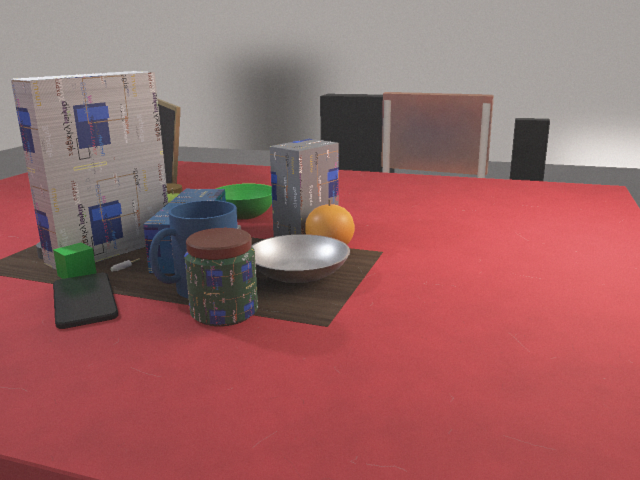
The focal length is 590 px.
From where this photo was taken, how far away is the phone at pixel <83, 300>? Somewhere near 75.6 cm.
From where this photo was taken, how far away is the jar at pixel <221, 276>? Somewhere near 67.3 cm.
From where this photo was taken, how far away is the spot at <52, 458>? Somewhere near 48.5 cm.
